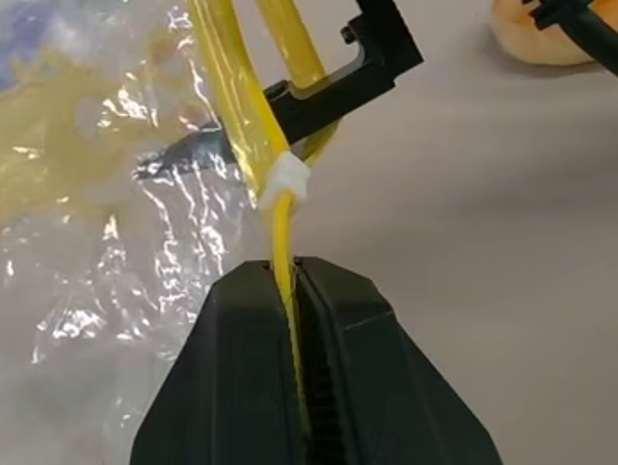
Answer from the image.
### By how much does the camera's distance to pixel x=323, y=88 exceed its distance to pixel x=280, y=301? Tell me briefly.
The gap is 0.095 m.

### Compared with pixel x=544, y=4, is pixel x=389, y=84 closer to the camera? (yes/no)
No.

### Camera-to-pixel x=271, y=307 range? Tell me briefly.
0.079 m from the camera.

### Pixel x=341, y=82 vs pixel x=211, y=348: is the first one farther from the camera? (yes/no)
Yes.

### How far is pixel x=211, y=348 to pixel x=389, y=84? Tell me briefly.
My estimate is 0.123 m.

